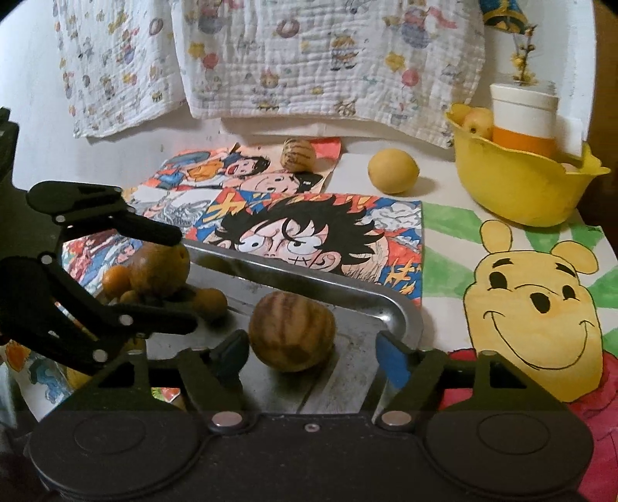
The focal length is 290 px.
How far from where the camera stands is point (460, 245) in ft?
0.849

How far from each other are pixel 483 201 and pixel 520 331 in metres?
0.163

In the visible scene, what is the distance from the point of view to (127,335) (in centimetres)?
12.7

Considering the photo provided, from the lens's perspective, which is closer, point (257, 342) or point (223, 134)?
point (257, 342)

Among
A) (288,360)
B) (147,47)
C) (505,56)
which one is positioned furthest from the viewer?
(147,47)

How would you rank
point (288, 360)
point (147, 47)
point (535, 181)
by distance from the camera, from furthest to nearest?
point (147, 47)
point (535, 181)
point (288, 360)

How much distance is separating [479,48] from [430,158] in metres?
0.199

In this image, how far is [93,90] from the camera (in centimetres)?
45.8

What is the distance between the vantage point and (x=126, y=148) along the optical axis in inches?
22.96

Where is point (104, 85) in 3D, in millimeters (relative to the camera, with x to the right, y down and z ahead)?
(-494, -430, 447)

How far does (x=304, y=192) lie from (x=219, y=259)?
156mm

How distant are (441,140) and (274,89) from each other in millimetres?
265

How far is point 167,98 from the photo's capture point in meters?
0.427

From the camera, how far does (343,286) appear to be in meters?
0.214

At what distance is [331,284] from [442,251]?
0.117 metres

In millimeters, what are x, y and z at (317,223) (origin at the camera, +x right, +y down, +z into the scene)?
(5, -45, 304)

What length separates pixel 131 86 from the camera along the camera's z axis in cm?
44.5

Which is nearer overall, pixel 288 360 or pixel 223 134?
pixel 288 360

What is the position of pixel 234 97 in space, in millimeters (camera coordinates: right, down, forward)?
(-124, -268, 391)

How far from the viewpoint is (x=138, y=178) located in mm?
644

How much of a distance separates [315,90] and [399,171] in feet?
0.626

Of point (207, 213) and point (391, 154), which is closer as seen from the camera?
point (391, 154)

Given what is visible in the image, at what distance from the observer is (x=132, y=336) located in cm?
12.9
